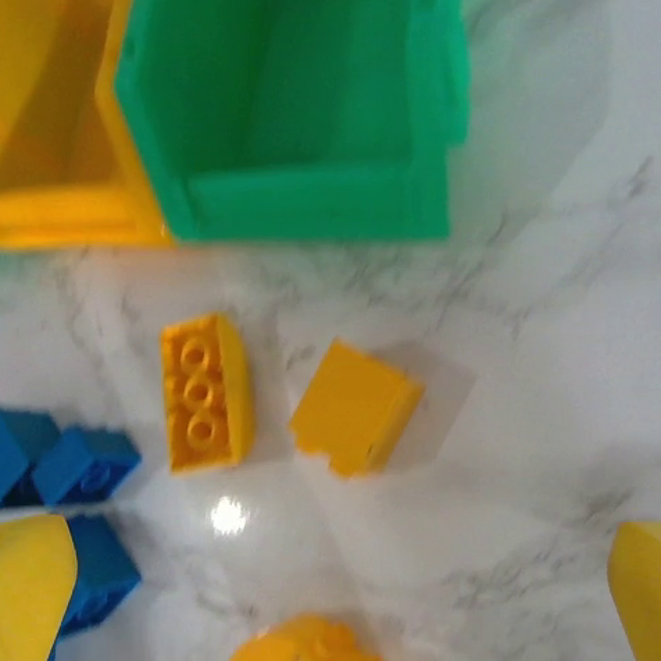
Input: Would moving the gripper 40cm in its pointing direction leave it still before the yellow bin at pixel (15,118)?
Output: no
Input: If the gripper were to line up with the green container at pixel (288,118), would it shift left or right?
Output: left
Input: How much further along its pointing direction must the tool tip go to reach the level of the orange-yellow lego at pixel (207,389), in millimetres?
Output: 132mm
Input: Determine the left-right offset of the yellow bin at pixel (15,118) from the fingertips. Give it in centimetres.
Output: left by 17.3cm
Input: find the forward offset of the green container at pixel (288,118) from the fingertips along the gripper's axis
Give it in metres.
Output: 0.216m
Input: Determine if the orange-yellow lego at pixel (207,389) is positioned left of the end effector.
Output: yes
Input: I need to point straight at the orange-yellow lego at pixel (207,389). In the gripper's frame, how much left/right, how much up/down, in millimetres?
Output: left by 58mm, down by 45mm
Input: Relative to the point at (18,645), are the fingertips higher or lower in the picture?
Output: higher
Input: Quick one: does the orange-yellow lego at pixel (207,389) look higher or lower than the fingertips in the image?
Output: higher
